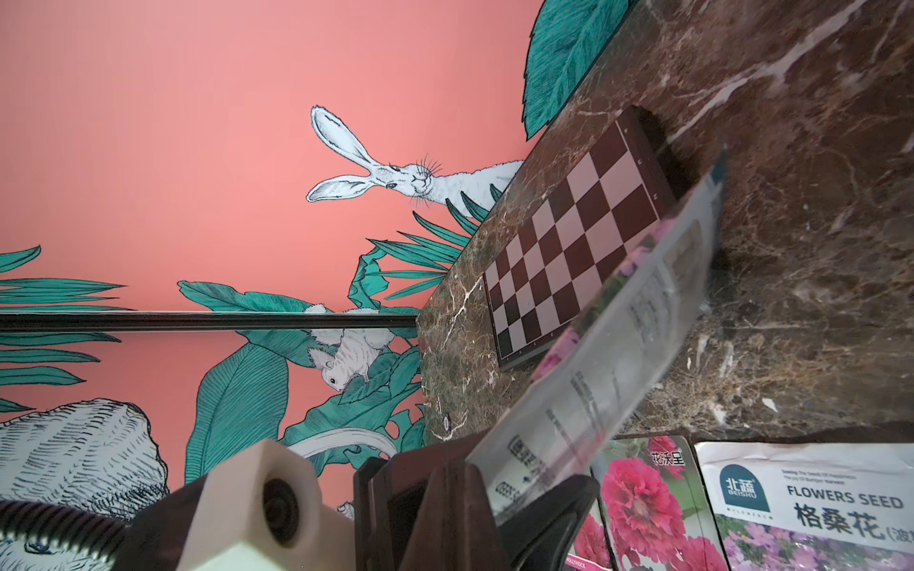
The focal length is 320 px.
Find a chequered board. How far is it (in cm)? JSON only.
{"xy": [604, 207], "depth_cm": 28.0}
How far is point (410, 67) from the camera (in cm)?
34.5
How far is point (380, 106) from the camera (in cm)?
38.2
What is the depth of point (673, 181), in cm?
25.3
